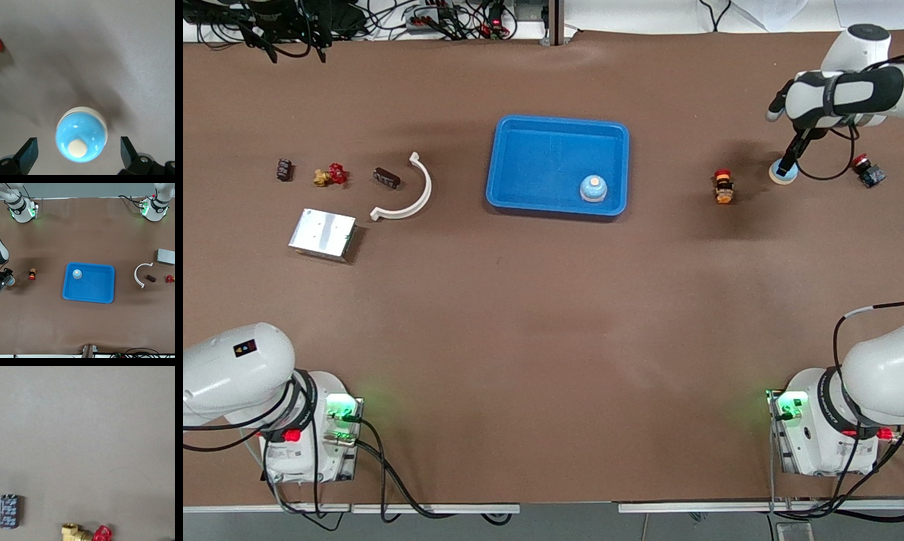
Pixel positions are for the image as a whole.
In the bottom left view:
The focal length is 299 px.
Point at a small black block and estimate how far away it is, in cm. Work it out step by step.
Position in the image: (10, 512)
Opposite edges: (8, 529), (11, 494)
Span in the image = sqrt((11 - 8)**2 + (529 - 494)**2) = 35 px
Actual span ~ 5.1 cm
Depth = focal length * actual span / span in the image = 299 * 5.1 / 35 = 43.6 cm
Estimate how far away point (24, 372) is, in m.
0.44
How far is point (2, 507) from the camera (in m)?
0.44
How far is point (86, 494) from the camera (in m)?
0.44
